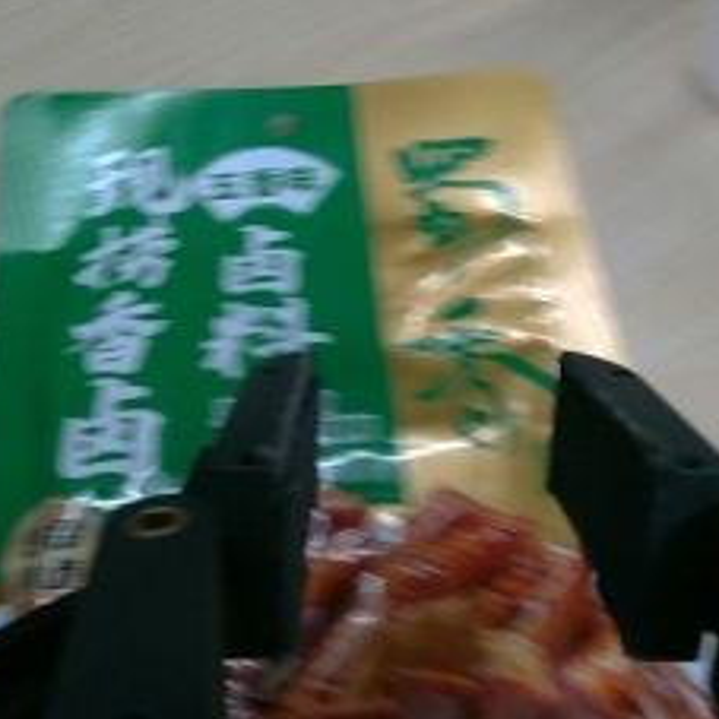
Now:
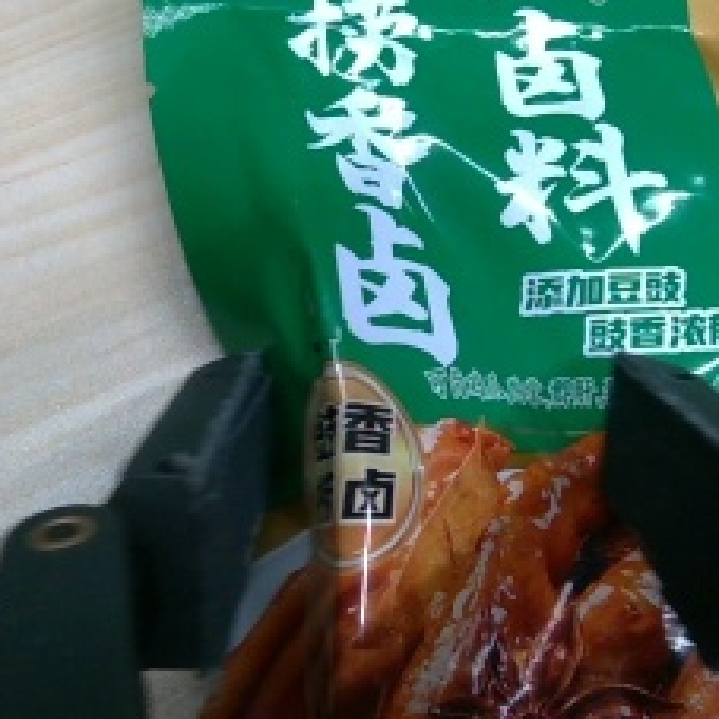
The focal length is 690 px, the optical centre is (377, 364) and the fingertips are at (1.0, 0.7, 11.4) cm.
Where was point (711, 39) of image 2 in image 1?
[381, 229]
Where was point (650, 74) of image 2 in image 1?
[341, 259]
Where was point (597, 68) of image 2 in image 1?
[302, 259]
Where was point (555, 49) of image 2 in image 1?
[268, 249]
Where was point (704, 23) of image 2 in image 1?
[376, 218]
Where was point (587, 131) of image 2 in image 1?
[274, 301]
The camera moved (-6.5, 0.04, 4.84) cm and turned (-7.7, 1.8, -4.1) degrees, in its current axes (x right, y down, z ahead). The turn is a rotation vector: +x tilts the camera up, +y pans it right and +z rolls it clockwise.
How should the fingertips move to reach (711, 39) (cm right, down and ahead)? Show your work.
Match in image 1: (381, 229)
Lens distortion: small
Without the rotation = (381, 229) rotated by (7.7, -1.8, 4.1) degrees = (372, 129)
Parallax in x = 372 - 711 = -339 px
Pixels from centre = 372 - 377 = -5 px
Depth = (focal length * move right - pixels from centre * move ahead) / parallax = (690 * (-6.5) - (-5) * 4.84) / (-339) = (-4485 - (-24.2)) / (-339) = -4460.8 / (-339) = 13.2 cm
Right of the camera = (x - centre x) * depth / focal length = (711 - 377) * 13.2 / 690 = 6.4 cm
Down from the camera = (y - centre y) * depth / focal length = (39 - 364) * 13.2 / 690 = -6.2 cm
From the fingertips = (right, down, depth) - fingertips = (6.4, -6.2, 13.2) - (1.0, 0.7, 11.4) = (5.4, -6.9, 1.8) cm
Would the fingertips close on that exact spot? no
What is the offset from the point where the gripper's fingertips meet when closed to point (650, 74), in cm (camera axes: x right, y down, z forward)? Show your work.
Match in image 1: (341, 259)
Lens distortion: small
Without the rotation = (341, 259) rotated by (7.7, -1.8, 4.1) degrees = (329, 158)
Parallax in x = 329 - 650 = -321 px
Pixels from centre = 329 - 377 = -48 px
Depth = (focal length * move right - pixels from centre * move ahead) / parallax = (690 * (-6.5) - (-48) * 4.84) / (-321) = (-4485 - (-232.32)) / (-321) = -4252.68 / (-321) = 13.2 cm
Right of the camera = (x - centre x) * depth / focal length = (650 - 377) * 13.2 / 690 = 5.2 cm
Down from the camera = (y - centre y) * depth / focal length = (74 - 364) * 13.2 / 690 = -5.5 cm
From the fingertips = (right, down, depth) - fingertips = (5.2, -5.5, 13.2) - (1.0, 0.7, 11.4) = (4.2, -6.2, 1.8) cm
Would the fingertips close on that exact spot? no
